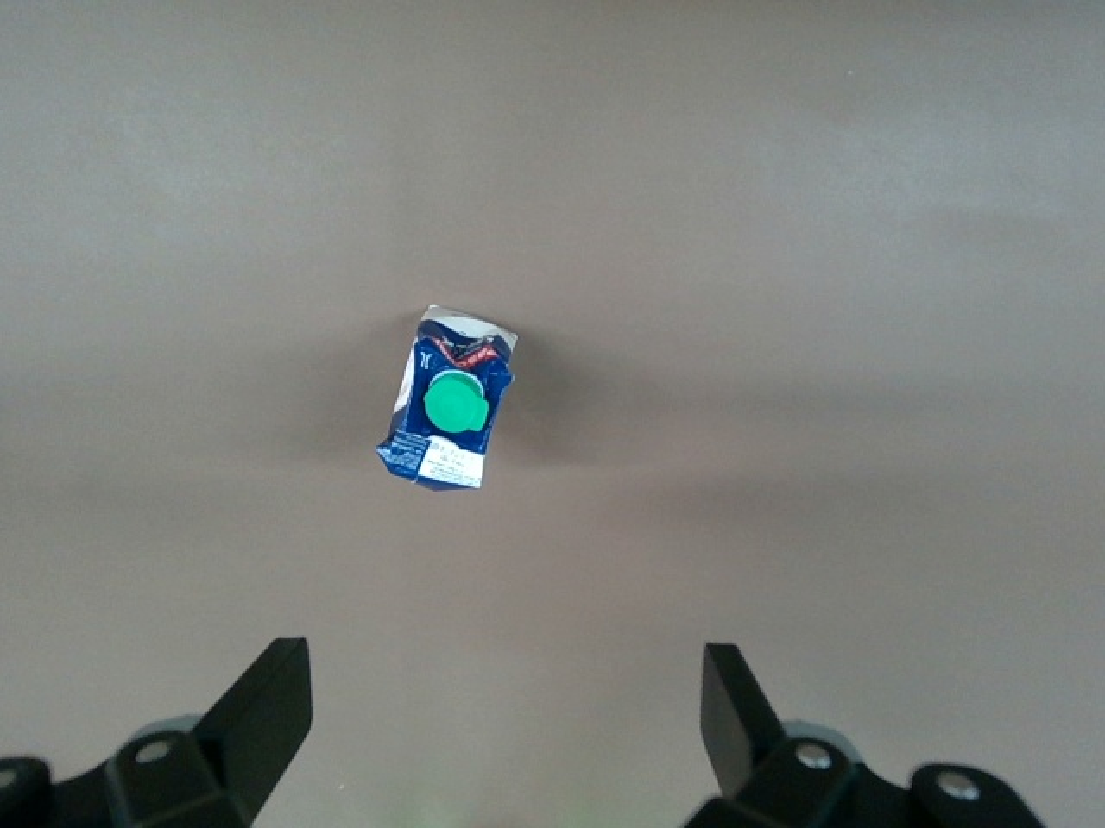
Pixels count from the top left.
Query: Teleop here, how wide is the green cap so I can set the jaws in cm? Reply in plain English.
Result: The true width of the green cap is 3.4cm.
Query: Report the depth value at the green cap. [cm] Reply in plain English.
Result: The green cap is at a depth of 36.3cm.
